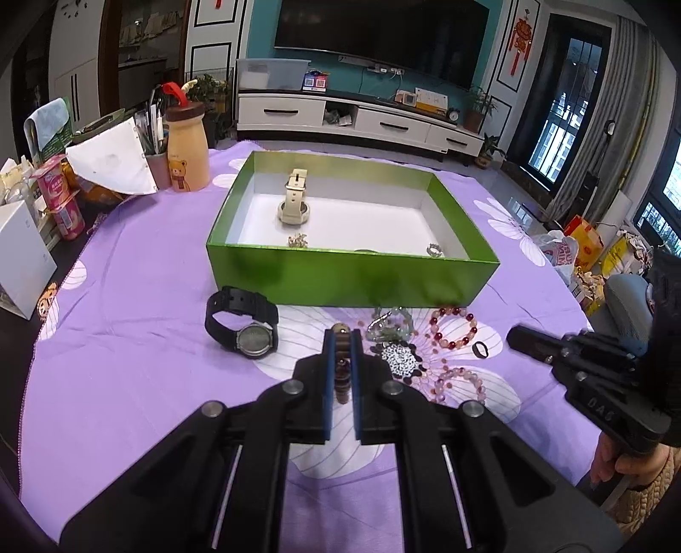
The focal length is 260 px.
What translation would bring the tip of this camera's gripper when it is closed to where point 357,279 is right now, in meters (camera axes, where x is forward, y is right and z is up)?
(0.096, 0.015, 0.027)

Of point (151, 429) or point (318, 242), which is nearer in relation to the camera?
point (151, 429)

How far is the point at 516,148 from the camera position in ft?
7.291

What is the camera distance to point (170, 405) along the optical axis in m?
0.155

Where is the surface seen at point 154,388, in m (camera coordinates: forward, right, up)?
(0.159, -0.154, -0.098)

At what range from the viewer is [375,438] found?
0.201ft

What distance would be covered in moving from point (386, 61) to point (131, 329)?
2228mm

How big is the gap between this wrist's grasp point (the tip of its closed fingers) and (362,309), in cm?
13.1

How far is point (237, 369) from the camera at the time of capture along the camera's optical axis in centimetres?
19.2

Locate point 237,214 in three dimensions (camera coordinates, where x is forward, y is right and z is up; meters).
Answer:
(0.278, -0.118, 0.063)

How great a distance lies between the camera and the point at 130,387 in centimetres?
15.1

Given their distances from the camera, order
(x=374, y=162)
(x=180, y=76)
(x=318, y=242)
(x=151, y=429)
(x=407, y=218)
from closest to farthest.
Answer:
(x=151, y=429)
(x=318, y=242)
(x=374, y=162)
(x=407, y=218)
(x=180, y=76)

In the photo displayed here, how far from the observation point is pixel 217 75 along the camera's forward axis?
1405mm

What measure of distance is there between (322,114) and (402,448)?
1911 millimetres

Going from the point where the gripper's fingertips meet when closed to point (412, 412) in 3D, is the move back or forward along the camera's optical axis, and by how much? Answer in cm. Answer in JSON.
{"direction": "back", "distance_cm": 6.9}

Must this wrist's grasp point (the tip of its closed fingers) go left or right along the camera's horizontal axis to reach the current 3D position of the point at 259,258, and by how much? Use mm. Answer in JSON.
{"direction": "left", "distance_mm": 63}

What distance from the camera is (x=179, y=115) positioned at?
0.886ft

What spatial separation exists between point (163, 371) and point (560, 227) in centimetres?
237.5

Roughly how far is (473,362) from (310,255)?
19.5cm

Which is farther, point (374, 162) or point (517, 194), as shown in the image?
point (517, 194)

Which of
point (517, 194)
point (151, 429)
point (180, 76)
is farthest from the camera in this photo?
point (517, 194)

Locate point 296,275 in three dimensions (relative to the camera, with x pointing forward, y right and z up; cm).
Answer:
(21.5, -3.6, -0.4)

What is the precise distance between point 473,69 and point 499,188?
114.5 cm

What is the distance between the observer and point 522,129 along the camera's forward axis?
204.1cm

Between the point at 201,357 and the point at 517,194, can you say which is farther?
the point at 517,194

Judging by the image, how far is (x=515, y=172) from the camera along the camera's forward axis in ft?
7.512

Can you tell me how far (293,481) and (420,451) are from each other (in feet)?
0.496
